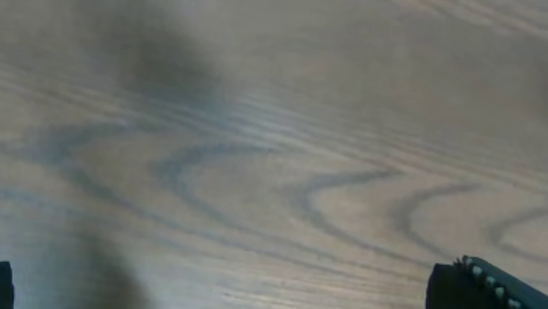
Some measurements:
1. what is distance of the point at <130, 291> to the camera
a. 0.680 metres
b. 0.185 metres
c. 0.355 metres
c. 0.355 metres
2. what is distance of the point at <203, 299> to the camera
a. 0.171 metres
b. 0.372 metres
b. 0.372 metres
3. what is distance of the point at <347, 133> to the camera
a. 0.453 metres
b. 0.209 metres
a. 0.453 metres
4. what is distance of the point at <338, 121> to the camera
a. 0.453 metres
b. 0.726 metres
a. 0.453 metres
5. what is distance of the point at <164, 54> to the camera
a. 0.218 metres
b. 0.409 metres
b. 0.409 metres
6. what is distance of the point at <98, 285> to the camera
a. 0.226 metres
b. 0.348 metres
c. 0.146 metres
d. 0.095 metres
b. 0.348 metres
